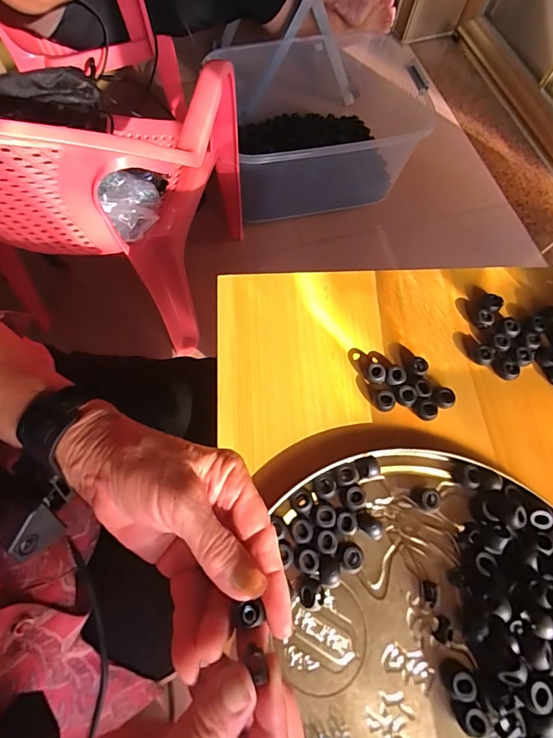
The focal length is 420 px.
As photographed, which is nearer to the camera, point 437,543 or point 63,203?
point 437,543

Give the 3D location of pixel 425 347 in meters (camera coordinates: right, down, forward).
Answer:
(0.132, -0.026, 0.386)

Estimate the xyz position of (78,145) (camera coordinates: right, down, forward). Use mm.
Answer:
(-158, -178, 292)

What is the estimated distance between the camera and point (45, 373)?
0.29 meters

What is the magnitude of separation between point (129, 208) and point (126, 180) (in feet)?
0.26

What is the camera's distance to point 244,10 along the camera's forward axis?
766 mm

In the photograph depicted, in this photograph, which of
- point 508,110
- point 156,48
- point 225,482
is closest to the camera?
point 225,482

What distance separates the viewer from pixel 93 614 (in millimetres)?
355

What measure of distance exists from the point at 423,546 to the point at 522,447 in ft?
0.38

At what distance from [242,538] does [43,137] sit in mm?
302

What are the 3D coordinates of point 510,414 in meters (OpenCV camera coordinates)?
(0.191, 0.030, 0.372)

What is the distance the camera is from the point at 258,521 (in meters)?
0.26

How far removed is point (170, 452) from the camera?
0.832 ft

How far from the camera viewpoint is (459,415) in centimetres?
37.1

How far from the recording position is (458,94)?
1169 millimetres

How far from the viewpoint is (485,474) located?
344 mm

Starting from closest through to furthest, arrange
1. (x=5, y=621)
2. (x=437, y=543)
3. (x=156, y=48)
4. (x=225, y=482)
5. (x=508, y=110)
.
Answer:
(x=225, y=482) < (x=5, y=621) < (x=437, y=543) < (x=156, y=48) < (x=508, y=110)

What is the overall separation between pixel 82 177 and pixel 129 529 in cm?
31.5

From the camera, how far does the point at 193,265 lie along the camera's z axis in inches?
39.92

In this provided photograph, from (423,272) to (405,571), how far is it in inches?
9.80

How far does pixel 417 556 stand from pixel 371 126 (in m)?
1.06

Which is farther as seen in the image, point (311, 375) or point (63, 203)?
point (63, 203)

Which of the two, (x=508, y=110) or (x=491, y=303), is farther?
(x=508, y=110)
